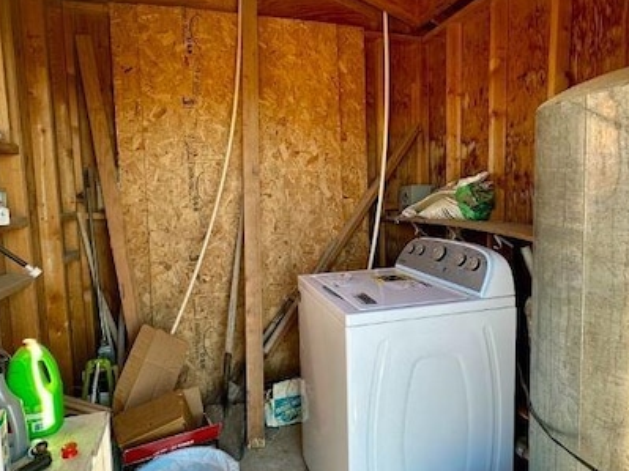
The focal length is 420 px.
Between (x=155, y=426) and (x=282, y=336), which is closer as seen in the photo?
(x=155, y=426)

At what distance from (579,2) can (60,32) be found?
2.43 m

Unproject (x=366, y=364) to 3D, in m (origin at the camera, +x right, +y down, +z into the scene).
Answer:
(0.17, 0.42, 1.37)

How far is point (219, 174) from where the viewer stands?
2462mm

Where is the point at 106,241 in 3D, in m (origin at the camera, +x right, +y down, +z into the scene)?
(-1.19, 0.03, 2.42)

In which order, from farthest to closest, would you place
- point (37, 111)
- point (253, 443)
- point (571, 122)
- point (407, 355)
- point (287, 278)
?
point (287, 278)
point (253, 443)
point (37, 111)
point (407, 355)
point (571, 122)

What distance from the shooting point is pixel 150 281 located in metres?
2.42

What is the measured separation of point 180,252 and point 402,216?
4.20 ft

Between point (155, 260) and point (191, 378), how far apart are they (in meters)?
0.74

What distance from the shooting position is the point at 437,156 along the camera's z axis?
271 centimetres

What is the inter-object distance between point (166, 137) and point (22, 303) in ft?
3.74

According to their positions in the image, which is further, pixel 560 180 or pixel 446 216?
pixel 446 216

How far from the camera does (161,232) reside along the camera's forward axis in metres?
2.42

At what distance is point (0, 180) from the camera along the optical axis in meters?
1.59

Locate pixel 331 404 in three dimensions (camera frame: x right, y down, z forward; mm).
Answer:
(63, 616, 1561)

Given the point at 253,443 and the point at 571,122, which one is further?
the point at 253,443

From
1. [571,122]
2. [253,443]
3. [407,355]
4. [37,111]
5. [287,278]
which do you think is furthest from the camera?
[287,278]

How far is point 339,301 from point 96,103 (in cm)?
176

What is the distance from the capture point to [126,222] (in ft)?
7.77

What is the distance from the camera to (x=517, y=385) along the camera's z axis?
173 cm

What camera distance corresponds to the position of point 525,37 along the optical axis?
1921 millimetres

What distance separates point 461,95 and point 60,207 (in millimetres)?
2209

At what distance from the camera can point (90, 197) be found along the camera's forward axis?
235 centimetres
